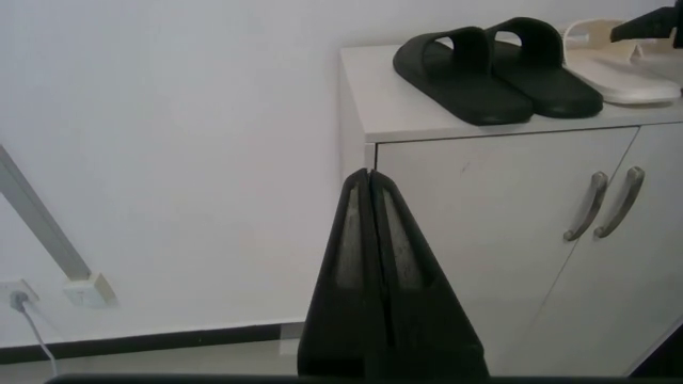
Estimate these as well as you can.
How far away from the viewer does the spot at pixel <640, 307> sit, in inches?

~21.9 inches

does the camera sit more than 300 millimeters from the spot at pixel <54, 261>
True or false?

true

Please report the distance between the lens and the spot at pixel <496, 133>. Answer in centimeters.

~31.2 centimeters

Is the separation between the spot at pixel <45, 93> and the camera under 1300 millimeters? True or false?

true

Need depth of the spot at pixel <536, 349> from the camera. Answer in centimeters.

~61.5 centimeters

